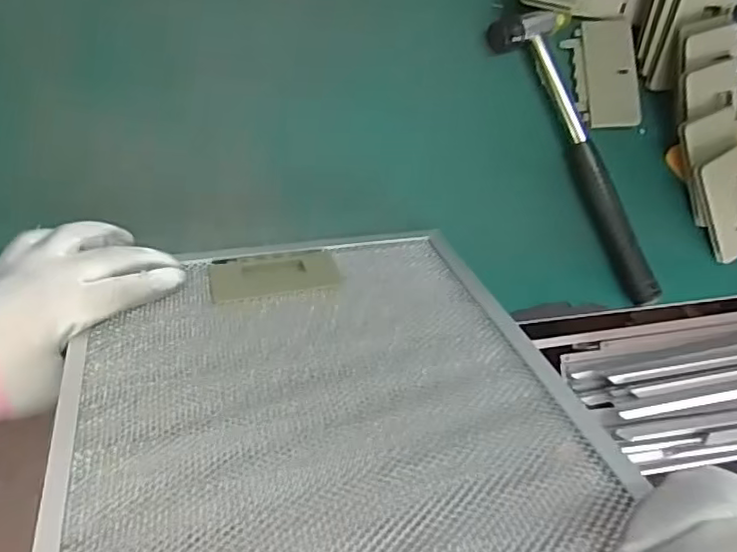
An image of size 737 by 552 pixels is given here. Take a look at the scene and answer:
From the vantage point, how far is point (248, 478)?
0.276m

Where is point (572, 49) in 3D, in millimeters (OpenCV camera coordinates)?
(159, -180, 505)

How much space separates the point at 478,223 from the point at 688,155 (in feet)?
0.538

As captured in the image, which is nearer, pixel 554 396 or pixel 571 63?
pixel 554 396

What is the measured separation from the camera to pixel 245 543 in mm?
249

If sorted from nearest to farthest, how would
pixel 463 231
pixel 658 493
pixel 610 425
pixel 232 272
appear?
pixel 658 493 < pixel 232 272 < pixel 463 231 < pixel 610 425

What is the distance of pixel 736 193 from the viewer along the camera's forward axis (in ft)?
1.685

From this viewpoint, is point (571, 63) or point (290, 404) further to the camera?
point (571, 63)

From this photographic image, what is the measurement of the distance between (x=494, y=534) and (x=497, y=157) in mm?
306

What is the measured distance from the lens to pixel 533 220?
0.500 m

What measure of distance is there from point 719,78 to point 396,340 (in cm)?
33.6

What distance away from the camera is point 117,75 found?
0.420 m

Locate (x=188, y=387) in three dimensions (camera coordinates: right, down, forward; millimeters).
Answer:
(-97, 60, 319)

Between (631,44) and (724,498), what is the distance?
0.389 m

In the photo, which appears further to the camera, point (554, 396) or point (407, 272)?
point (407, 272)

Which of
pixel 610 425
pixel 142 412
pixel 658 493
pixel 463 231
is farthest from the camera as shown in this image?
pixel 610 425

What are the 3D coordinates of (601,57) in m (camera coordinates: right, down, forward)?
(0.180, -0.173, 0.505)

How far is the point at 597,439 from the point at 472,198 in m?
0.237

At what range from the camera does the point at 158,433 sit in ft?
0.964

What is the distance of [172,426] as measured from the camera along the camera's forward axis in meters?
0.298

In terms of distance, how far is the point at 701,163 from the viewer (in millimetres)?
495

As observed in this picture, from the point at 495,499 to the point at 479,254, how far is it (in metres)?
0.247

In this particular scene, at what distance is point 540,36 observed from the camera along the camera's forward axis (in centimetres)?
48.2
